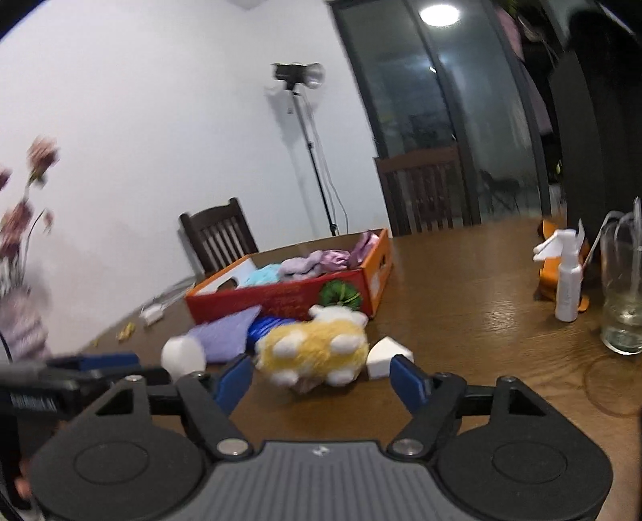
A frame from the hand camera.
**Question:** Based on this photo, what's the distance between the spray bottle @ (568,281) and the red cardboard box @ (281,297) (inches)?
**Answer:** As the crow flies, the spray bottle @ (568,281) to the red cardboard box @ (281,297) is 14.1 inches.

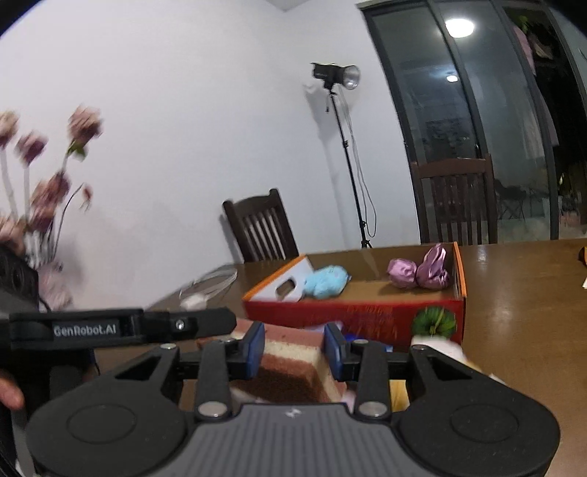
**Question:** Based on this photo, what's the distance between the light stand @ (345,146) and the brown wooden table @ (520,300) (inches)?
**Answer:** As the crow flies, the light stand @ (345,146) to the brown wooden table @ (520,300) is 63.6 inches.

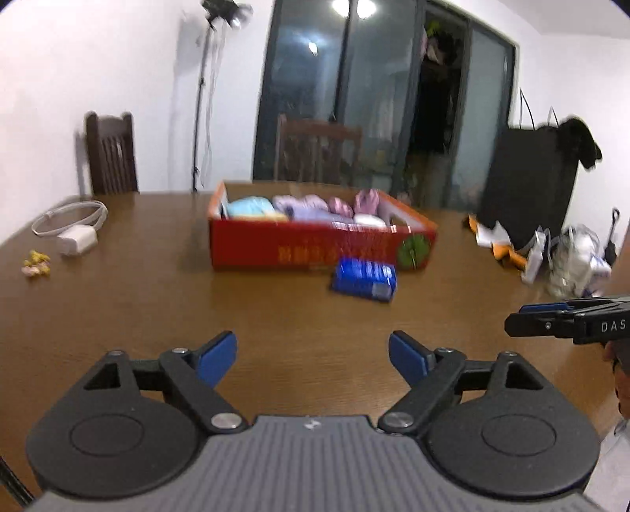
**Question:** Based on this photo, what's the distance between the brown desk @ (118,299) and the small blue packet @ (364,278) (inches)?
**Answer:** As the crow flies, the brown desk @ (118,299) to the small blue packet @ (364,278) is 11.2 inches.

